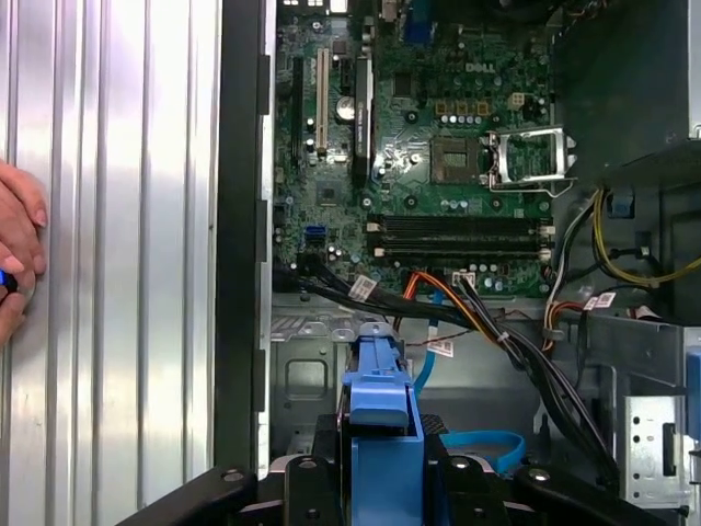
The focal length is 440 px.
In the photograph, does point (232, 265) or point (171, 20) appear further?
point (171, 20)

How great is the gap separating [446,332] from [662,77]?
0.216m

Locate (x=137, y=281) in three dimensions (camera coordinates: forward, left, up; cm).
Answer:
(38.7, 18.8, -1.2)

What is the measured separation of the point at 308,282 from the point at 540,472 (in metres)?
0.229

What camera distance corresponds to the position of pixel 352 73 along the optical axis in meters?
0.372

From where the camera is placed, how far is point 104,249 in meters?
0.387

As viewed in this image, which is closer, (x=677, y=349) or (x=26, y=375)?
(x=677, y=349)

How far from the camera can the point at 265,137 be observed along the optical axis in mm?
223

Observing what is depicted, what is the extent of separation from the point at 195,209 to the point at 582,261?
351mm

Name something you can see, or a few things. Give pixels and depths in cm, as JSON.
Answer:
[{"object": "motherboard", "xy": [427, 132], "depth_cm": 37.9}, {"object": "blue carrier bracket", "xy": [382, 433], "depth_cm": 13.2}, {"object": "worktop", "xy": [122, 219], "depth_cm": 38.8}]

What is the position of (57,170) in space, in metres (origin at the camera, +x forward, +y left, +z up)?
(0.387, 0.261, 0.088)

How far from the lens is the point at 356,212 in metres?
0.375

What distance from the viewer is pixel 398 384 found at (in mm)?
145

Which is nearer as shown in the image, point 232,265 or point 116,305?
point 232,265

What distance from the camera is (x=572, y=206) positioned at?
39.1cm

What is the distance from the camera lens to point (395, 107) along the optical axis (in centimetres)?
38.0

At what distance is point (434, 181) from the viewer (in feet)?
1.238

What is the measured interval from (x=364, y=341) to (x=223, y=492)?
0.131 m
